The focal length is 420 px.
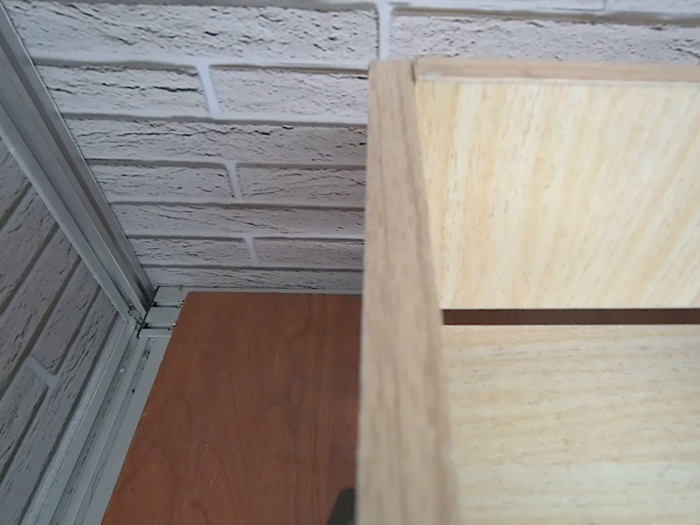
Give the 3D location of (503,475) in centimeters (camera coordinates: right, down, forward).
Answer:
(5.6, 7.2, 14.9)

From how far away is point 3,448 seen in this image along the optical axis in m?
0.397

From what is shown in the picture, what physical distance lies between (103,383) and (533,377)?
47.4 centimetres

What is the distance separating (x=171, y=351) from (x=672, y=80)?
0.490 meters

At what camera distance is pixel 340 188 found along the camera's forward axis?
0.436 m

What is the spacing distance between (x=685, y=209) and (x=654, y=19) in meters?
0.273

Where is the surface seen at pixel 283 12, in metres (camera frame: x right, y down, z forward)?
(-0.049, -0.177, 0.327)

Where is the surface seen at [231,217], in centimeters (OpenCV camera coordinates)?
(-12.5, -4.5, 47.4)

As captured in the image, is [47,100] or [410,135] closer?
[410,135]

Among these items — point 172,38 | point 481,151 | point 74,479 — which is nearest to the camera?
point 481,151

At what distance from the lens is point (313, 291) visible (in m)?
0.541

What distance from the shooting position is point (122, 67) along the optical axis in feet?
1.222

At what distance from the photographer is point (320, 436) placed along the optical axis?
0.416 m

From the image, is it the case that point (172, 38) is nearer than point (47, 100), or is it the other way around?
point (172, 38)

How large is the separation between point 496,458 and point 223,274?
0.441 m

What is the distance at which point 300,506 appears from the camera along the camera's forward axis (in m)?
0.380

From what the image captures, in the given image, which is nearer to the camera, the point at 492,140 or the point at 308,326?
the point at 492,140

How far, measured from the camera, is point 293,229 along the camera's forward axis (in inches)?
18.88

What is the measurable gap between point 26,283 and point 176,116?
19.4cm

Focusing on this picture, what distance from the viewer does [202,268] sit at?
0.536 m

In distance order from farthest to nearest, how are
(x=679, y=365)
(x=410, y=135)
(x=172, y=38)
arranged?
(x=172, y=38)
(x=679, y=365)
(x=410, y=135)

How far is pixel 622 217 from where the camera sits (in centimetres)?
12.8

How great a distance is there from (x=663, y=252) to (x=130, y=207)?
48.3cm
